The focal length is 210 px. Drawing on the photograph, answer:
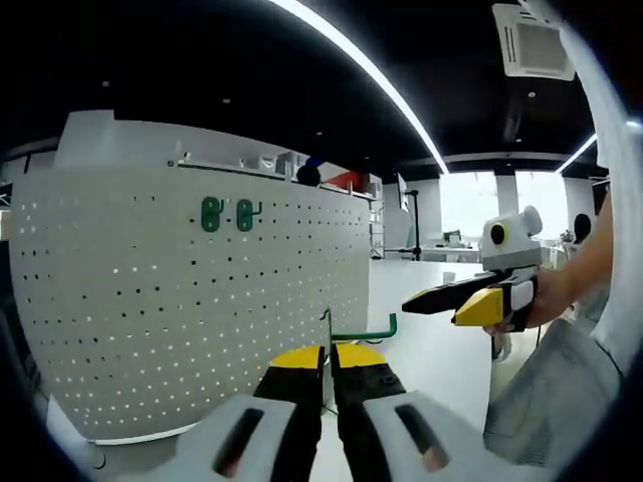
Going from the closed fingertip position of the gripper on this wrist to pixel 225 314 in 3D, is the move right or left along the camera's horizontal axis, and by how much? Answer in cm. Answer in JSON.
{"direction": "left", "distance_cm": 13.1}

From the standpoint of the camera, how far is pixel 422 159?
4.27 meters

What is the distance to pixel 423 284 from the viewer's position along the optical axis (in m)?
1.07

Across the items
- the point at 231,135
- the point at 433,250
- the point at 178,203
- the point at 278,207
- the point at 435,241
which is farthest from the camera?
the point at 435,241

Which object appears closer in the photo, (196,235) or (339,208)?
(196,235)

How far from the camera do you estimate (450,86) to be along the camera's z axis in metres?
1.81

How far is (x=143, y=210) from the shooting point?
171mm

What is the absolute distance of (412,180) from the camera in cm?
493.4

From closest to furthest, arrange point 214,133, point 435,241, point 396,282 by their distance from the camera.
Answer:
point 396,282 → point 214,133 → point 435,241

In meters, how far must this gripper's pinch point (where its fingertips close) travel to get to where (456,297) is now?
0.17

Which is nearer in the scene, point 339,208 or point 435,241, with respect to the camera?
point 339,208

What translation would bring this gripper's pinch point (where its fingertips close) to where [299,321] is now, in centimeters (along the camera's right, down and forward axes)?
(-4.0, 8.7, 24.0)

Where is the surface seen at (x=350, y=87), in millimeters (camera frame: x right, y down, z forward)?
(328, -1966, 2104)

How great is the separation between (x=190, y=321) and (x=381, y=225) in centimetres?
470.0

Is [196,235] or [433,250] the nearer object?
[196,235]

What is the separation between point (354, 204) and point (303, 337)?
1.031 feet

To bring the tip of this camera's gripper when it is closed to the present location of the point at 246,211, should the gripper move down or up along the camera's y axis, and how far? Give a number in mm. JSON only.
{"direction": "up", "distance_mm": 98}

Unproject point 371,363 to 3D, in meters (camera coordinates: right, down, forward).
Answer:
(0.020, 0.050, 0.079)

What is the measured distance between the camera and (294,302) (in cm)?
35.5

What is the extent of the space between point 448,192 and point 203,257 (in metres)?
5.66

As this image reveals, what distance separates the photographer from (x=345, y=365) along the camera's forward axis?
0.260 feet

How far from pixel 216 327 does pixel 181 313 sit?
5.5 cm

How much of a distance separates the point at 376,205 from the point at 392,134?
171.4cm

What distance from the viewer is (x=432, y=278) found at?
119.1 centimetres

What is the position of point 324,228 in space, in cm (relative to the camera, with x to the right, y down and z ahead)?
(0.0, -3.3, 40.9)

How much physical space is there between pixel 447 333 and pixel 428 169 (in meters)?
5.28

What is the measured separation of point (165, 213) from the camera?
0.19 m
